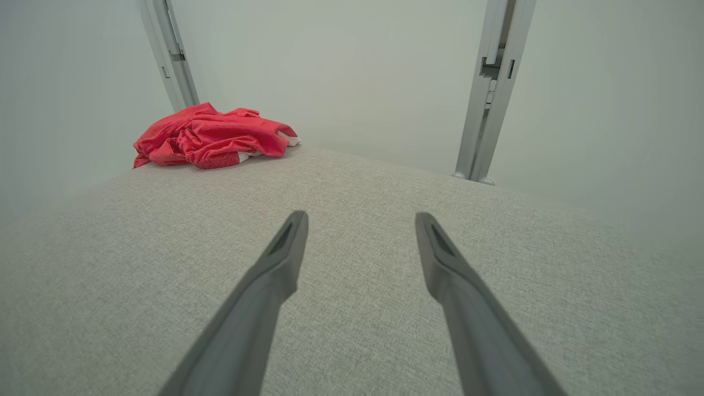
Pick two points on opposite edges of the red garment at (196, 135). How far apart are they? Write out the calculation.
Actual span ≈ 27.4 cm
Edge pixels: (142, 135), (296, 135)
Span in the image = 296 - 142 = 154 px
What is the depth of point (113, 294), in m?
0.237
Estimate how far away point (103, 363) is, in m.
0.190
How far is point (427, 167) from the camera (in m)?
0.716
